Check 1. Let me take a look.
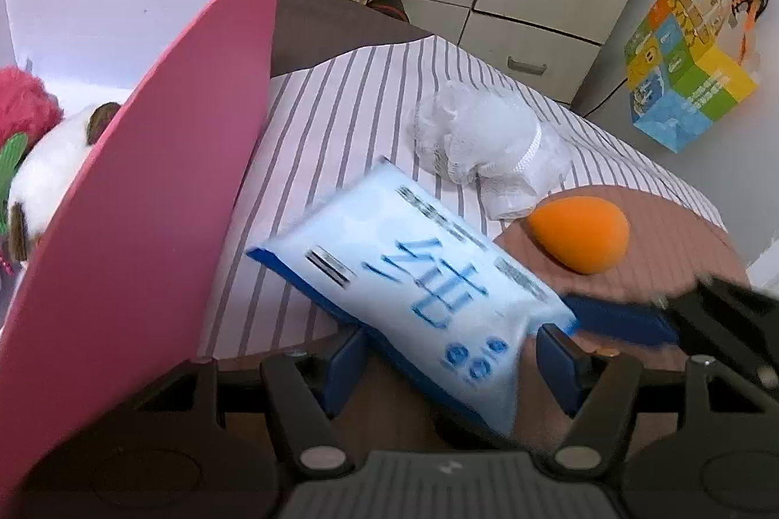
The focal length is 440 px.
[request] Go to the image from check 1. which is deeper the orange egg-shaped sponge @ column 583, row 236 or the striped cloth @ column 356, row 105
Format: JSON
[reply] {"value": "striped cloth"}
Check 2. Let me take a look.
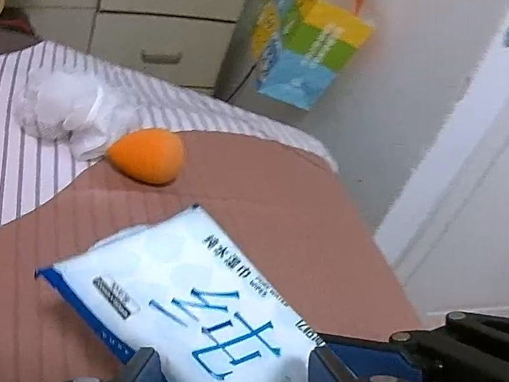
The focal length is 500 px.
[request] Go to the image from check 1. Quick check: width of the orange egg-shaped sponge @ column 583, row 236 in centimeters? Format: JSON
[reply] {"value_cm": 5.1}
